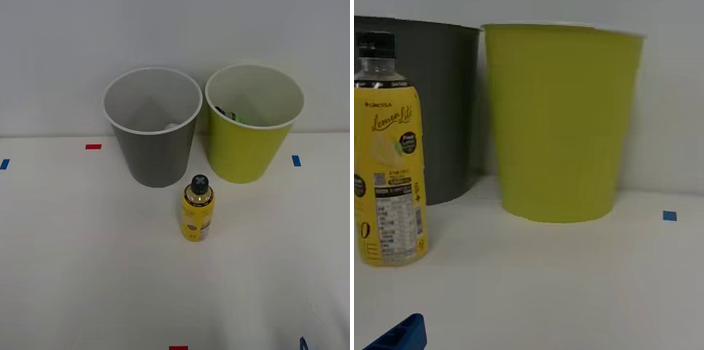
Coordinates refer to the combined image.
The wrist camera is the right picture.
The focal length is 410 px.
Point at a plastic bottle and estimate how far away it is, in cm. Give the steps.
Pixel: (386, 162)
Endpoints: (374, 32), (394, 266)
Size in pixels = √((394 − 374)² + (266 − 32)²) = 235 px
Actual size ≈ 20.4 cm
Distance = focal length × actual size / size in pixels = 410 × 20.4 / 235 = 35.6 cm
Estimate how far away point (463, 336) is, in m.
0.298
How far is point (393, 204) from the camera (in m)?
0.362
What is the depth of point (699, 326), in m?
0.327
